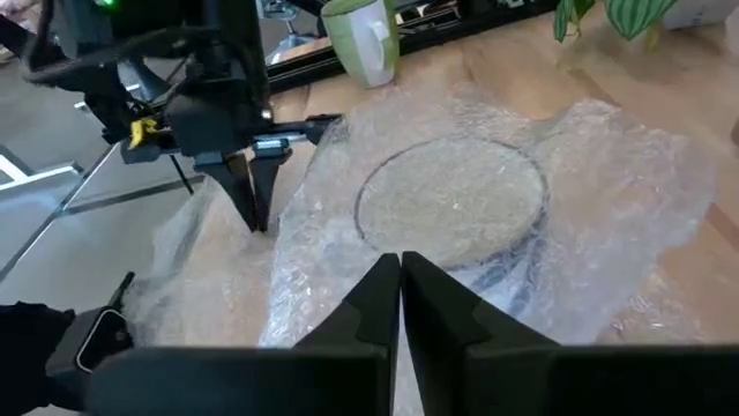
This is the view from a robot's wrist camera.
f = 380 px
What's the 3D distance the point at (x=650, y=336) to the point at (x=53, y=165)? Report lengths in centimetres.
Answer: 307.1
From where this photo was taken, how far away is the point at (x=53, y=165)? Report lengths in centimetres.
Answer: 235.7
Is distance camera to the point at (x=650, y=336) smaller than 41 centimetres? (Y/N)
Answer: Y
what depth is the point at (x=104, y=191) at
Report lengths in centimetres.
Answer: 204.2
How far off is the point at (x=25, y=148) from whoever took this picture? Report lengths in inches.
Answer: 100.2
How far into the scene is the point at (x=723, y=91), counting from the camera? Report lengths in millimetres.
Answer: 302
